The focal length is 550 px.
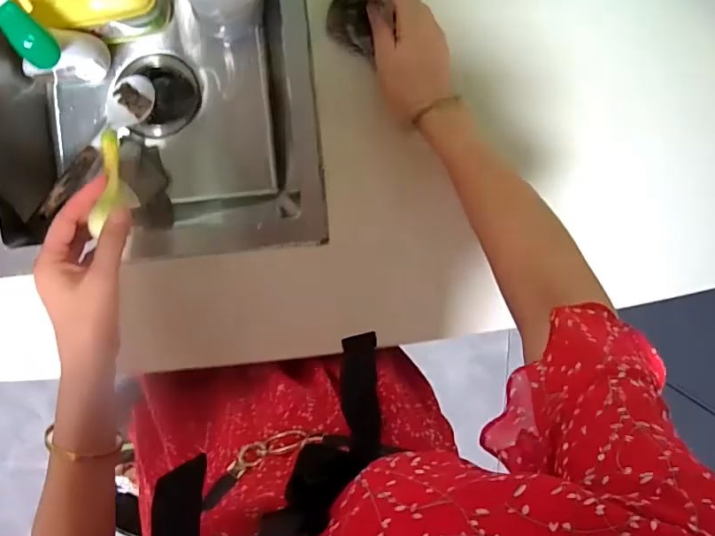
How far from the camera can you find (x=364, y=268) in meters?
0.546

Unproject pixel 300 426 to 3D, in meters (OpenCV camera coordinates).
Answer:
(-0.048, 0.140, 0.466)

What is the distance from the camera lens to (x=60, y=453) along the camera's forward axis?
33.0 cm

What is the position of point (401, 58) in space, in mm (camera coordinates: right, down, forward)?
(41, -172, 430)

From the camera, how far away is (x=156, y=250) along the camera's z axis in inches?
26.46

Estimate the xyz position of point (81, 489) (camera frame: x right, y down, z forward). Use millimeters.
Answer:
(-192, 162, 331)

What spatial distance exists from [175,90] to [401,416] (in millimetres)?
469

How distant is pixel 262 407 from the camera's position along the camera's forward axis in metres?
0.523

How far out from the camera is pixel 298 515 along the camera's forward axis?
0.246m

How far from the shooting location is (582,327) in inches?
11.99

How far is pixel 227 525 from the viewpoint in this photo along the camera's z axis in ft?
0.871

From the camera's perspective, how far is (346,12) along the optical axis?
46.4cm

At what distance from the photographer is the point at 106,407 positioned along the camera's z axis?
349 millimetres
